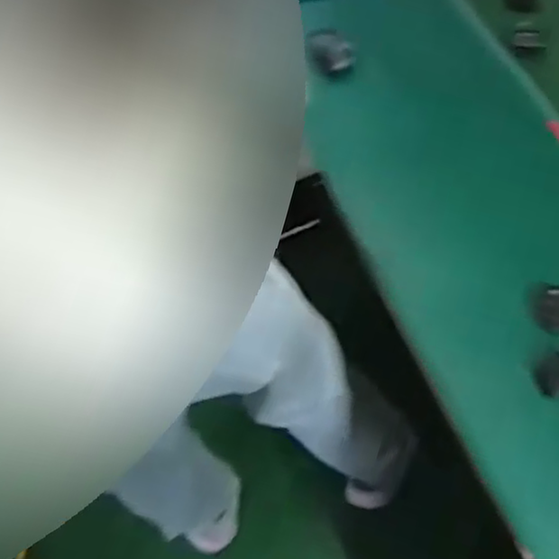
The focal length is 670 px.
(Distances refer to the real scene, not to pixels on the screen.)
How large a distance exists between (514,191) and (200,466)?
0.828 metres

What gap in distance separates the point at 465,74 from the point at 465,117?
75 millimetres

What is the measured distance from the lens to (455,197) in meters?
0.908

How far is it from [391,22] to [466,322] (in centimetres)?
48.9

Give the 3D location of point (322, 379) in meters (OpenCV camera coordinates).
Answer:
(0.068, 0.143, 1.010)

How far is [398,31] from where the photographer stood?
1.008 m

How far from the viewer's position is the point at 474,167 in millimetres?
900

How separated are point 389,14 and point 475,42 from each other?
0.515 feet

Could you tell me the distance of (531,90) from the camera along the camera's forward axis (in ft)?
2.925

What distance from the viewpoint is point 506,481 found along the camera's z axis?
2.864 feet

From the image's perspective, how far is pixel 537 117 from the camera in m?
0.880

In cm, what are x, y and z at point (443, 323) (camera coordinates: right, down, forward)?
(22.8, 5.9, 91.3)

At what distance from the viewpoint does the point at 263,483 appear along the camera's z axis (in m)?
1.486

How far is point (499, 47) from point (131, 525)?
3.820 feet

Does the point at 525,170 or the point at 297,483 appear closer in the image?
the point at 525,170

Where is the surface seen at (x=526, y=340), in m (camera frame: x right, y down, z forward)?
(0.336, 0.082, 0.881)

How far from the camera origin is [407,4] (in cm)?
101.6

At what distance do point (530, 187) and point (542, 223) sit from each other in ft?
0.171

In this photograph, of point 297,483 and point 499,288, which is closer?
point 499,288

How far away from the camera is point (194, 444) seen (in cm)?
135.1
